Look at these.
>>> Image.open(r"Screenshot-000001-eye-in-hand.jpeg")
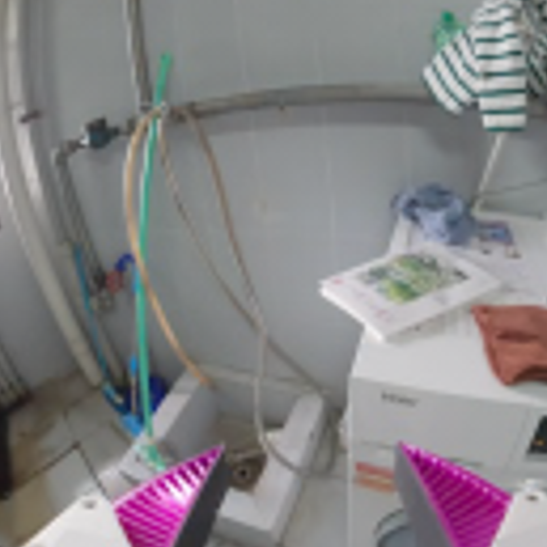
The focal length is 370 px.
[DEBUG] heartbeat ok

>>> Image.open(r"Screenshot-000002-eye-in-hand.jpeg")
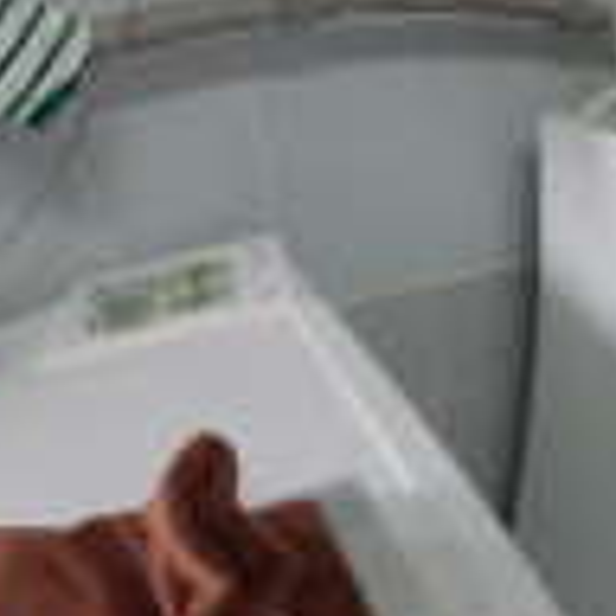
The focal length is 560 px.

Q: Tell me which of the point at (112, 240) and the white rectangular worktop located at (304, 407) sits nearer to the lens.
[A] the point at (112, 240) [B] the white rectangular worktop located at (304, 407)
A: [B] the white rectangular worktop located at (304, 407)
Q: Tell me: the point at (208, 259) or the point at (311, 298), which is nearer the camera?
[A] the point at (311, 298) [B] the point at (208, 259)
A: [A] the point at (311, 298)
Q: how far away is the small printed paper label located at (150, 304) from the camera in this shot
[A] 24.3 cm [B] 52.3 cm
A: [B] 52.3 cm
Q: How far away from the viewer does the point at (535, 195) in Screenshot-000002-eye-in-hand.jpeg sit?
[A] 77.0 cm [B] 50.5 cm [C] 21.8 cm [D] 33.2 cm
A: [A] 77.0 cm
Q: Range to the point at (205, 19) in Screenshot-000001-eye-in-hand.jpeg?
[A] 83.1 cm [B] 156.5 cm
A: [A] 83.1 cm
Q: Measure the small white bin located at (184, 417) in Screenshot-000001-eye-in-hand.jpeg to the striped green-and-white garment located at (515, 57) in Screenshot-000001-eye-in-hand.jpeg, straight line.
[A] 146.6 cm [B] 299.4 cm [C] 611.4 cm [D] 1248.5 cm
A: [A] 146.6 cm
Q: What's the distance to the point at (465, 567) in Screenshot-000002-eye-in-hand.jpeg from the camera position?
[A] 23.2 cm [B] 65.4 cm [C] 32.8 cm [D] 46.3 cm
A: [A] 23.2 cm
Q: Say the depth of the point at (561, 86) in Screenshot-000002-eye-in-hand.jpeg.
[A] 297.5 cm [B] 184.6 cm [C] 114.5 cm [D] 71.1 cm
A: [D] 71.1 cm
